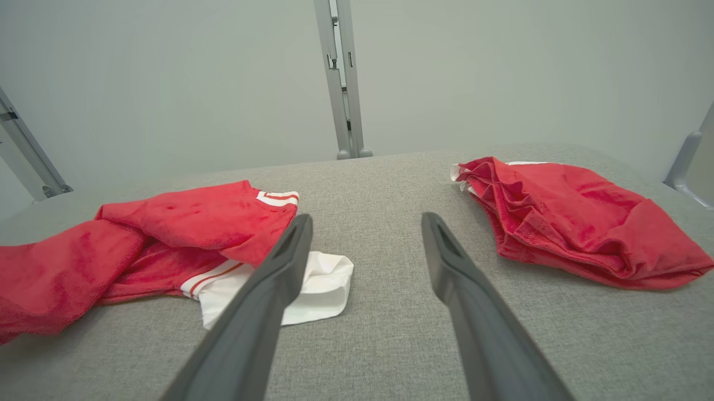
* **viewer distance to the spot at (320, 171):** 43 cm
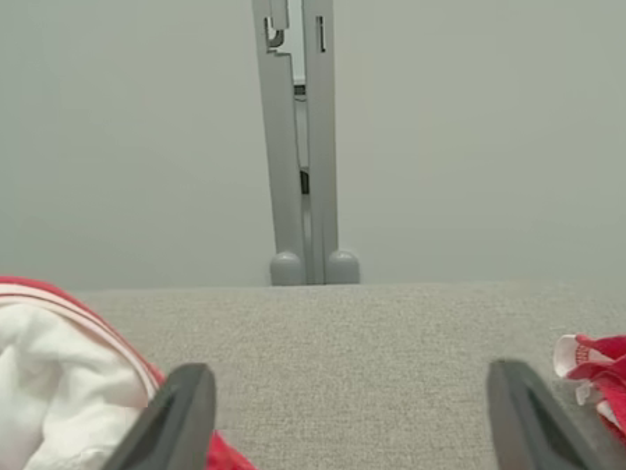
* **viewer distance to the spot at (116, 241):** 85 cm
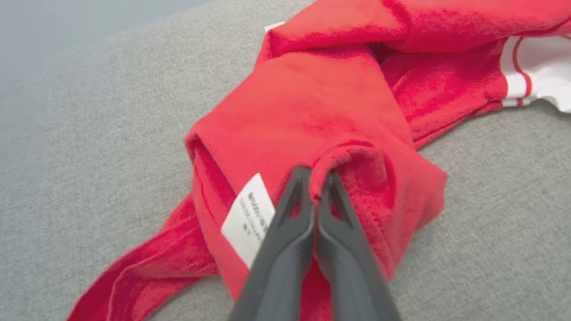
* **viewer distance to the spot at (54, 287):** 18 cm
